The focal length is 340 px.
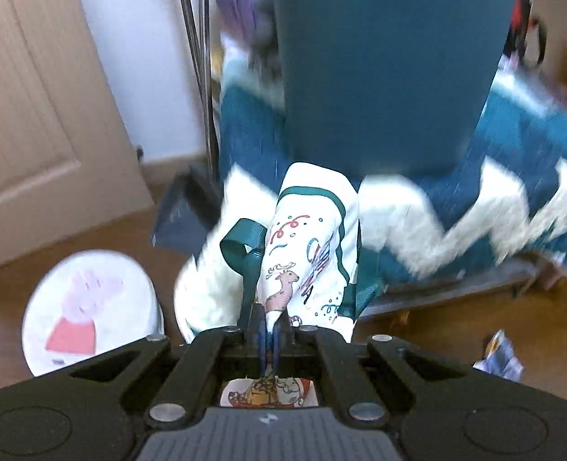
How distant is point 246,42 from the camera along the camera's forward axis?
52.1cm

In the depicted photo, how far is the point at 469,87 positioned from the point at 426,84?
0.161ft

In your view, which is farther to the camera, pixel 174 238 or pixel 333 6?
pixel 174 238

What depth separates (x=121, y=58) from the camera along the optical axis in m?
0.623

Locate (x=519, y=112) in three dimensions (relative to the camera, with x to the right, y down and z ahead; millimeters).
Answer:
(388, -189, 430)

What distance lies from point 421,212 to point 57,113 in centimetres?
69.4

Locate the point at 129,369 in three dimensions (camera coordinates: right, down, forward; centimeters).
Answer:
(-3.7, 3.4, 7.2)

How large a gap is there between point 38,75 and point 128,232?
46.5cm

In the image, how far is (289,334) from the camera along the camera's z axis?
0.364 ft

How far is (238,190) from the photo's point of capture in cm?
33.5

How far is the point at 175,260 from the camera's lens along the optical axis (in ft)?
2.531

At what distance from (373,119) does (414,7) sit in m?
0.108

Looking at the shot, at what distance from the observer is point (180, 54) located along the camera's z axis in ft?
2.122

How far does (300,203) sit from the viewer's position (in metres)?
0.173

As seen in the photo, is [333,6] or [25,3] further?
[25,3]

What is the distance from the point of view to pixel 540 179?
1.114 ft

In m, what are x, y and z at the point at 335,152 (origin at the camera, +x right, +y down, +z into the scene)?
(0.050, -0.075, 0.316)

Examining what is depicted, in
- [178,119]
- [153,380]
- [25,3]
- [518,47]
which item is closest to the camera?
[153,380]

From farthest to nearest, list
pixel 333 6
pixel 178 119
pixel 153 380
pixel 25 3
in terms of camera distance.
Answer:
pixel 178 119 > pixel 25 3 > pixel 333 6 > pixel 153 380

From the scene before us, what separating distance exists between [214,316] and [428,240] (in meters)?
0.256

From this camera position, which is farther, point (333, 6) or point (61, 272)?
point (61, 272)

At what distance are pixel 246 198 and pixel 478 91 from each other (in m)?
0.251

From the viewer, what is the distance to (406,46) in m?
0.218
